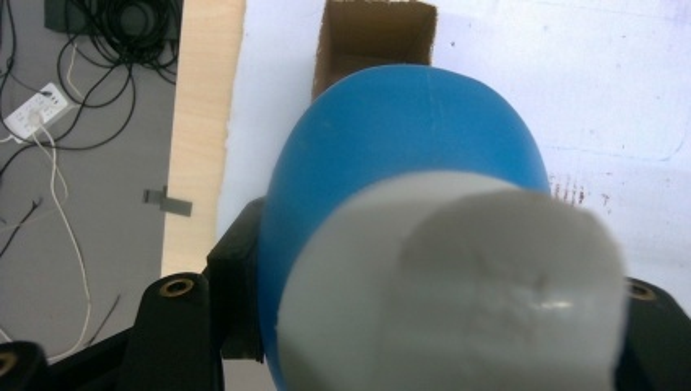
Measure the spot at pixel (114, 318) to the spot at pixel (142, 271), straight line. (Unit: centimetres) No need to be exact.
around 20 cm
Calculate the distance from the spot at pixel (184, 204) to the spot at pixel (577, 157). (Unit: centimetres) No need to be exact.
around 55 cm
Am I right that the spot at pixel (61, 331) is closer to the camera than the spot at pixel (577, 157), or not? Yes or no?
no
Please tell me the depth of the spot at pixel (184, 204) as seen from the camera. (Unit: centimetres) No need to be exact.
around 51 cm
